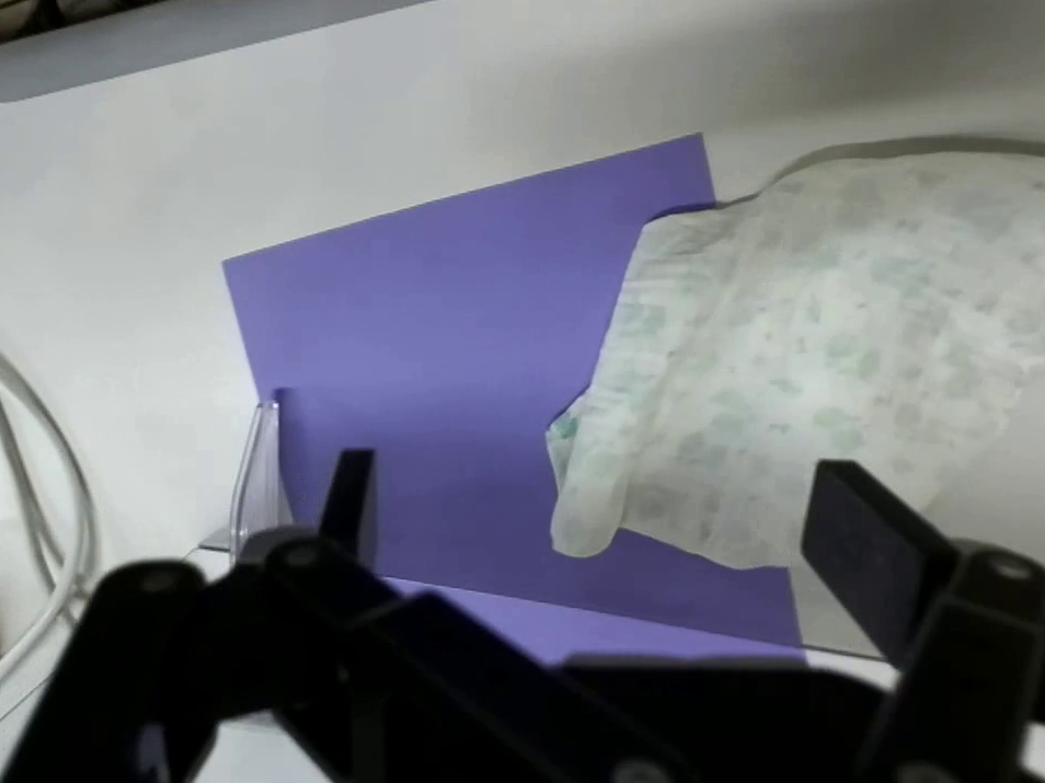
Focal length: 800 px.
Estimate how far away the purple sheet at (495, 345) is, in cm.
43.2
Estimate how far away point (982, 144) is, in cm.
36.6
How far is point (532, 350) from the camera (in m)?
0.42
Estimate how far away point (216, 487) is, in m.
0.47
